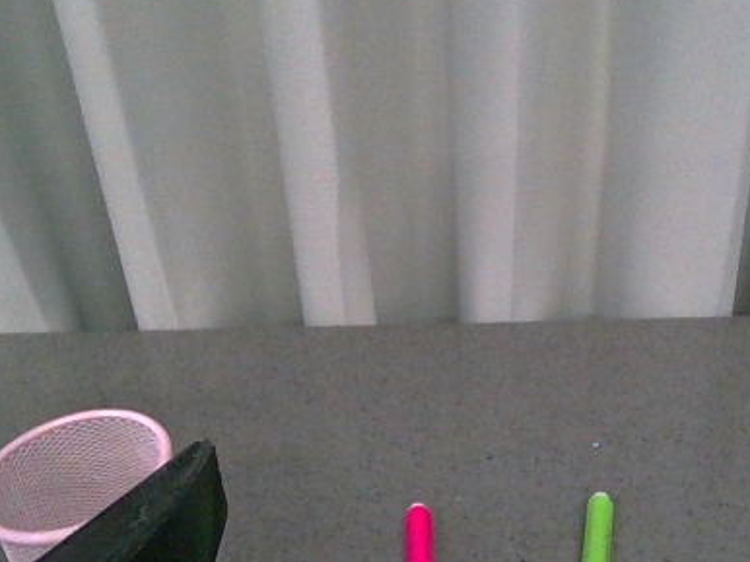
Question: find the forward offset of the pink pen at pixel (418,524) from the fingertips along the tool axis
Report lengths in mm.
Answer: Looks like 255 millimetres.

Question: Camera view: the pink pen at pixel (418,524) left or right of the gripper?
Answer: I'm going with left.

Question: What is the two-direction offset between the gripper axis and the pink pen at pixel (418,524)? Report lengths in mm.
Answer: It's 36 millimetres left and 279 millimetres down in the gripper's frame.

